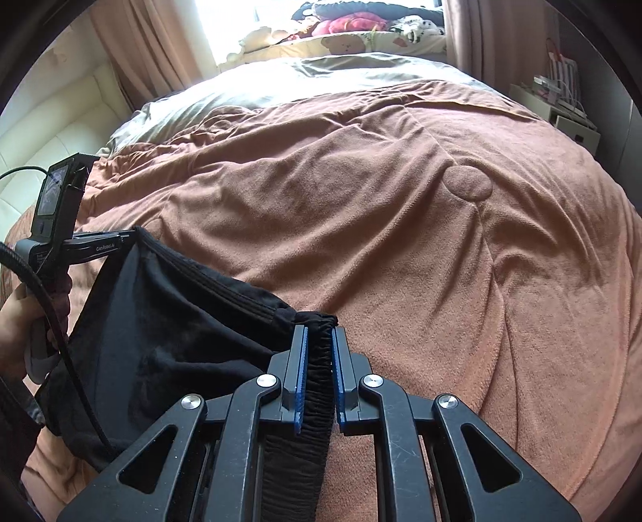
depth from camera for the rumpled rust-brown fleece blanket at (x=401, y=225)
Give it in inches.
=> 8.0 in.
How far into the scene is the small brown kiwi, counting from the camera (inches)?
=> I can't see the small brown kiwi here.
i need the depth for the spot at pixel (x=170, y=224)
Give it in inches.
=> 10.8 in.
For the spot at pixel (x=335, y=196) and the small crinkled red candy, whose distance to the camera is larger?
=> I can't see the small crinkled red candy here.
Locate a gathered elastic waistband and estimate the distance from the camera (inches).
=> (x=169, y=341), 6.5 in
